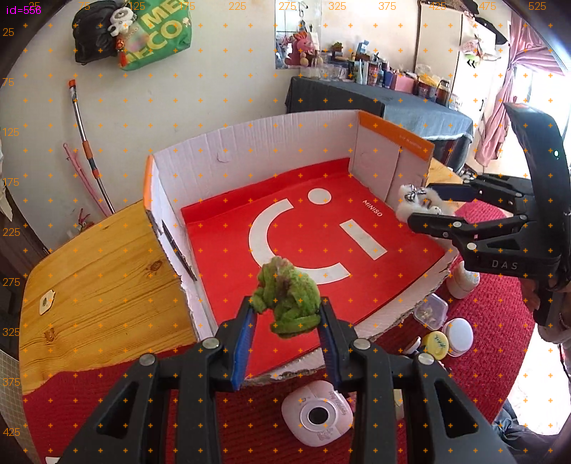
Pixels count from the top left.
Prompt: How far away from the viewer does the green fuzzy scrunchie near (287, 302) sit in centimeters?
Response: 10.3 cm

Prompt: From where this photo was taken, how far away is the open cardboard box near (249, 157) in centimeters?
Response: 24.5 cm

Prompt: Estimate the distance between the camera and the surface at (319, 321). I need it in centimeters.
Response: 9.9 cm

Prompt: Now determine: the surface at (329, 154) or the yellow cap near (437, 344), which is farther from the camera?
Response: The surface at (329, 154)

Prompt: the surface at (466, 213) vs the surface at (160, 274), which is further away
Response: The surface at (466, 213)

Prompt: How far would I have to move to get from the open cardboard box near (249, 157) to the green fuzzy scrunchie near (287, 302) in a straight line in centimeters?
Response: 20.1 cm

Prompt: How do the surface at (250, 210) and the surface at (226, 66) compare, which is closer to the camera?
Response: The surface at (250, 210)

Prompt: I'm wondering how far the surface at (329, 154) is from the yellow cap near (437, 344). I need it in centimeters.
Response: 27.6 cm

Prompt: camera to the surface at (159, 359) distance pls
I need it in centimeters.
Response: 6.6 cm

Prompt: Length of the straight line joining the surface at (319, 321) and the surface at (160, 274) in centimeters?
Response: 20.4 cm

